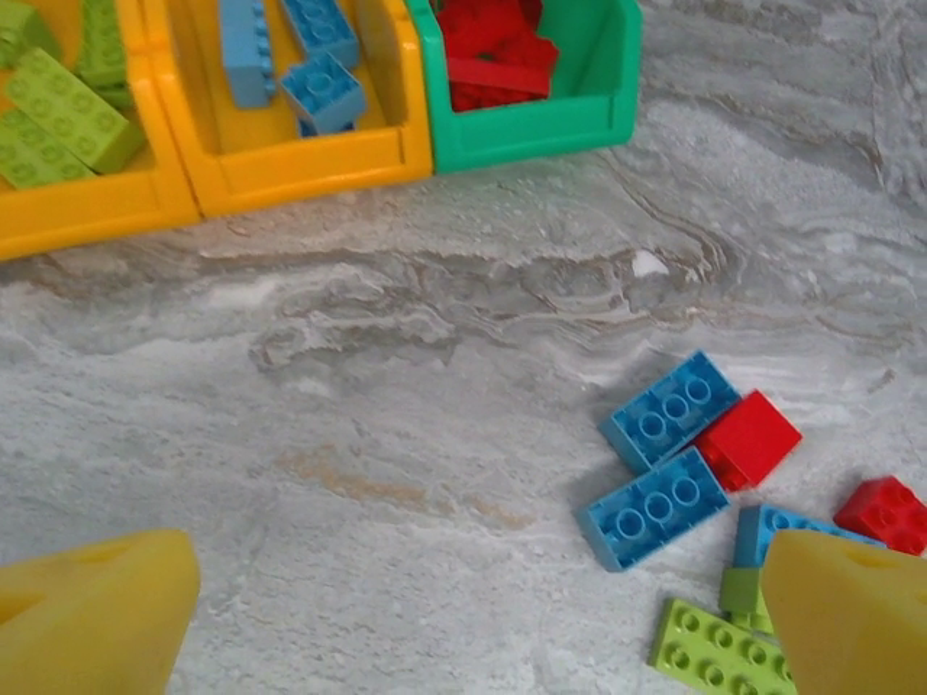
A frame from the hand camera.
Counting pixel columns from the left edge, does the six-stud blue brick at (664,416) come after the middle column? yes
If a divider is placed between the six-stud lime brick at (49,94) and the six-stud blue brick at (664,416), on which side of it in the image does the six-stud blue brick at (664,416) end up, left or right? right
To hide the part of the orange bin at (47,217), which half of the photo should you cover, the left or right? left
